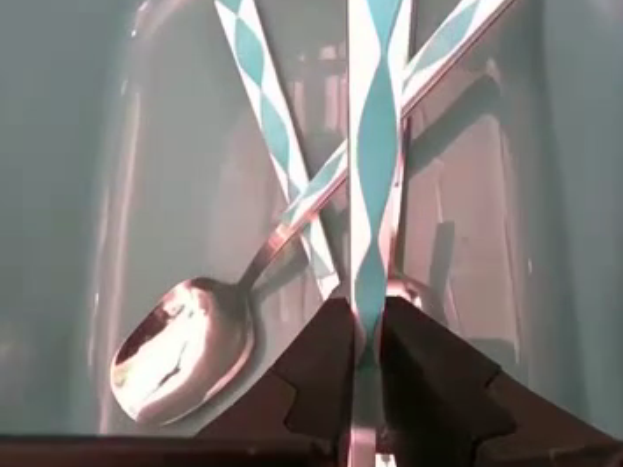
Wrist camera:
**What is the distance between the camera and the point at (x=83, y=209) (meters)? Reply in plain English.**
The point at (x=83, y=209) is at a depth of 0.208 meters.

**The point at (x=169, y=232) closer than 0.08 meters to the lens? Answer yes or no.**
no

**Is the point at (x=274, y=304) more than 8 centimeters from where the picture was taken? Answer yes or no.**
yes

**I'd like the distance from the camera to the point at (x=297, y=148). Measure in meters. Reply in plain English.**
From the lens, the point at (x=297, y=148) is about 0.190 meters away.

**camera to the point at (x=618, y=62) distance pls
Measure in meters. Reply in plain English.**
In camera coordinates, the point at (x=618, y=62) has a depth of 0.115 meters.

